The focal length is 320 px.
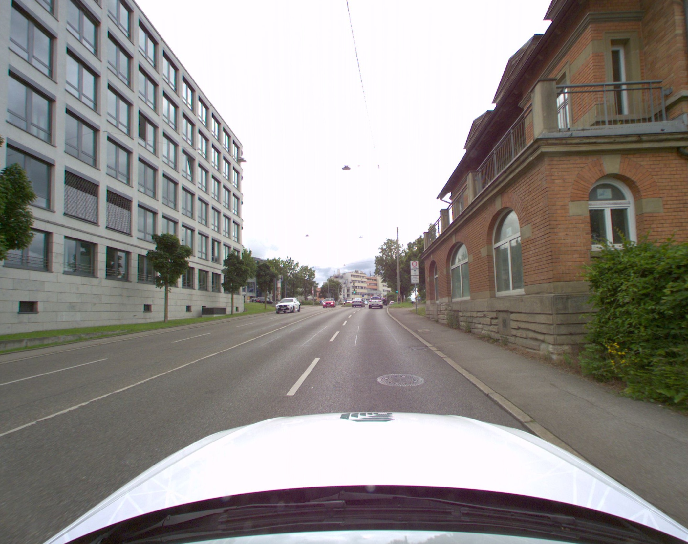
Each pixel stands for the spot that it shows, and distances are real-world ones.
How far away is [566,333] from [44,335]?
18865mm

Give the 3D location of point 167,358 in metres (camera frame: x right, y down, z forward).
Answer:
(-4.60, 2.27, 8.55)

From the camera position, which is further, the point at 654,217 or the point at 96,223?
the point at 96,223

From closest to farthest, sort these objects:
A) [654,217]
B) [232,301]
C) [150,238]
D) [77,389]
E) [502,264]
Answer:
[77,389] < [654,217] < [502,264] < [150,238] < [232,301]

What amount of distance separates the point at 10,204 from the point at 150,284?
1232 cm

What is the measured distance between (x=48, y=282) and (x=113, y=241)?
507 cm

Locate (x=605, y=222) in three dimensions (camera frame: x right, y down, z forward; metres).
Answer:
(5.57, -1.04, 6.50)

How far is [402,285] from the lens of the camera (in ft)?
178

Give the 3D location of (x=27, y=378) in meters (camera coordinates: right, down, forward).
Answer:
(-6.74, 2.26, 7.11)

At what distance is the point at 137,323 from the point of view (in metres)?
22.9

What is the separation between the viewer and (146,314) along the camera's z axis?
23.9 metres

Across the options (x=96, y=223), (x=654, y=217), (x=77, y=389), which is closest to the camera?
(x=77, y=389)

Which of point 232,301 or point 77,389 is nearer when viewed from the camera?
point 77,389

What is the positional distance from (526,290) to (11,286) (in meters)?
20.8

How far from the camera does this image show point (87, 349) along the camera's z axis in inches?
462

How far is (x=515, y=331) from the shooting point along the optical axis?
7.72 m

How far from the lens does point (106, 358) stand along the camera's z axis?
30.5ft

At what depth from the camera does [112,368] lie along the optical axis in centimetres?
759

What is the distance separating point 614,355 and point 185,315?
99.5 feet

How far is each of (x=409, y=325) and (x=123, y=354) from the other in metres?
11.3

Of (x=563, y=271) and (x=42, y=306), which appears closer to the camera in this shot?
(x=563, y=271)

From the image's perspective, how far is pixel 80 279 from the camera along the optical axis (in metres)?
18.7

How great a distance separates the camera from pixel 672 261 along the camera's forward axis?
3851 mm
